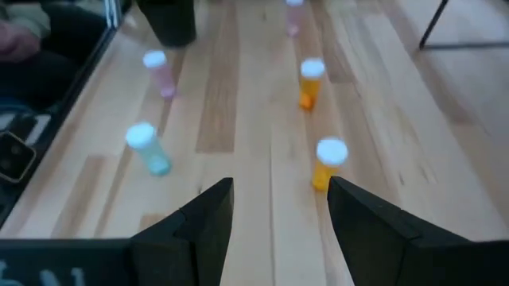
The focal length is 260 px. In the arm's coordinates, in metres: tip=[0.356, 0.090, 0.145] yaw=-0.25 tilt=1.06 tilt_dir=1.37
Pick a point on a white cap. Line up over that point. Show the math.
White cap: at (331, 148)
Going straight down, the gripper lands at: (284, 276)
Gap right in the picture ≈ 0.047 m
Gap up in the picture ≈ 0.087 m
Picture right, in the arm's axes = (cos(yaw), sin(yaw)) = (cos(-0.25), sin(-0.25)) = (0.969, -0.247)
Picture up, in the arm's axes = (-sin(yaw), cos(yaw)) = (0.247, 0.969)
Move = gap right × picture right + gap up × picture up = 0.047 × (0.969, -0.247) + 0.087 × (0.247, 0.969) = (0.067, 0.073) m
New position = tip + move = (0.356, 0.090) + (0.067, 0.073) = (0.423, 0.163) m
Length of the move = √(0.067² + 0.073²) = 0.099 m
Lined up before the move (within 0.02 m)? 0.099 ≥ 0.02, so no
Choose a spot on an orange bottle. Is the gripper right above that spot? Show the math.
Orange bottle: at (312, 66)
Going straight down, the gripper lands at: (284, 276)
Gap right in the picture ≈ 0.044 m
Gap up in the picture ≈ 0.201 m
Picture right, in the arm's axes = (cos(yaw), sin(yaw)) = (cos(-0.25), sin(-0.25)) = (0.969, -0.247)
Picture up, in the arm's axes = (-sin(yaw), cos(yaw)) = (0.247, 0.969)
Move = gap right × picture right + gap up × picture up = 0.044 × (0.969, -0.247) + 0.201 × (0.247, 0.969) = (0.092, 0.184) m
New position = tip + move = (0.356, 0.090) + (0.092, 0.184) = (0.448, 0.274) m
Length of the move = √(0.092² + 0.184²) = 0.206 m
Lined up (within 0.02 m)? 0.206 ≥ 0.02, so no
